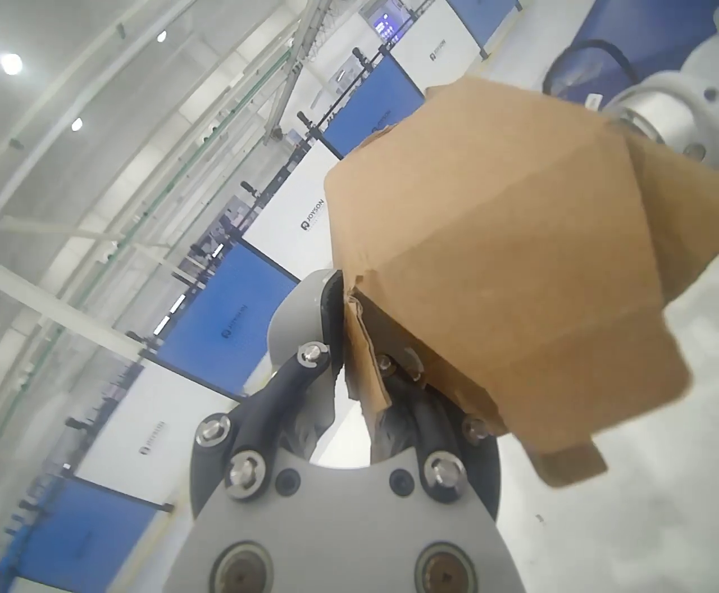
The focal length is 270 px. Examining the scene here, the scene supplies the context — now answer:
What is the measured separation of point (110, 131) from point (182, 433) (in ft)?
13.378

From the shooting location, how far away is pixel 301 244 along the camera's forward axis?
320.5cm

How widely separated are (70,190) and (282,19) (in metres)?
4.450

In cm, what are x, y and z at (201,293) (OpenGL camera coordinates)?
(-154.5, 3.0, -277.3)

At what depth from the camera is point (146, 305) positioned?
407.3 centimetres

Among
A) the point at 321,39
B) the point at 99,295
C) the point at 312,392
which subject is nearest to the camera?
the point at 312,392

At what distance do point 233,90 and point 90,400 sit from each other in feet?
17.718

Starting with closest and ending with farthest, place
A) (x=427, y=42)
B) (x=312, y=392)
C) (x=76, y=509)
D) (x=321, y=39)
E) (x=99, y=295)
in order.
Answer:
(x=312, y=392), (x=76, y=509), (x=427, y=42), (x=99, y=295), (x=321, y=39)

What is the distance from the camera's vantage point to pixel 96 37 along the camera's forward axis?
98.03 inches

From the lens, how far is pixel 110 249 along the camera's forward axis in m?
3.829

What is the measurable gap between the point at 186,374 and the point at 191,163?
3624 millimetres

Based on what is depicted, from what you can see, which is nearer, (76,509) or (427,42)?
(76,509)

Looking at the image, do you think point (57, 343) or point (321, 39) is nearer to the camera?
point (57, 343)

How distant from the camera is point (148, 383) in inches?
104.14

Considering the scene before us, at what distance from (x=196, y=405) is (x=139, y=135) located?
3874 millimetres

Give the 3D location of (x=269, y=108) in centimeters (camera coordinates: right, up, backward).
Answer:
(-157.6, 369.5, -515.1)

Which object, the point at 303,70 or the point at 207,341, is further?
the point at 303,70

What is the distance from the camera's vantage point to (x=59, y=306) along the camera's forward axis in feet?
6.937

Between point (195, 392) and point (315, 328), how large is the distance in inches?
133.64

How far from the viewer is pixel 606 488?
0.791 ft

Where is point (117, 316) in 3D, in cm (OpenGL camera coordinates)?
(-350.4, -31.4, -390.7)

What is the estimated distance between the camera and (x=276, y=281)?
315.7 cm

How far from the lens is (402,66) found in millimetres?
3197
